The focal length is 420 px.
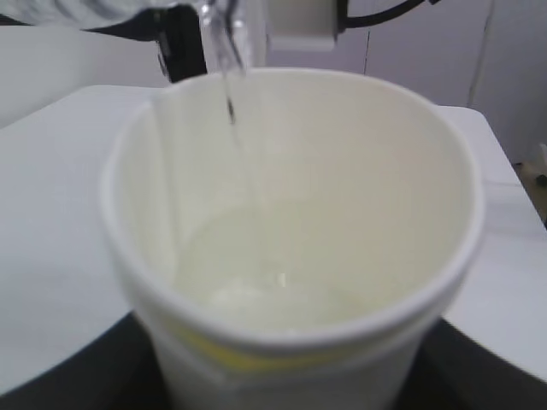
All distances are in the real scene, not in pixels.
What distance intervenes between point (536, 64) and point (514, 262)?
115.6cm

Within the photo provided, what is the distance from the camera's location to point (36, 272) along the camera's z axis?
0.286m

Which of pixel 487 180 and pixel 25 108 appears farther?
pixel 25 108

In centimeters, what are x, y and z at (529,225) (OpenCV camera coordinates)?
(19.5, 2.7, 32.3)

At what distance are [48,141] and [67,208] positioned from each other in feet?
0.520

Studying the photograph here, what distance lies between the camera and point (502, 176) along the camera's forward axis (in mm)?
389

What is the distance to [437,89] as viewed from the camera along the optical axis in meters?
1.283

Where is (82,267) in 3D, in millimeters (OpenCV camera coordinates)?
(-131, 52, 289)

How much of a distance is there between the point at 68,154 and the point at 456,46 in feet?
3.694

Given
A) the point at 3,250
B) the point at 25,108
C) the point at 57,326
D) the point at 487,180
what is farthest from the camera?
the point at 25,108

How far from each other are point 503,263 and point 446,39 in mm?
1085

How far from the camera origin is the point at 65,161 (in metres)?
0.427

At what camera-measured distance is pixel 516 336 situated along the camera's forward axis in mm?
236

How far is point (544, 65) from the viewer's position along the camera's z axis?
1.199 m

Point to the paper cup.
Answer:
(291, 257)

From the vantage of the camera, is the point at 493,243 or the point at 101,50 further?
the point at 101,50

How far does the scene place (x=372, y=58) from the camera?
1.267 m

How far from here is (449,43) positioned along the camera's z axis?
1206 mm
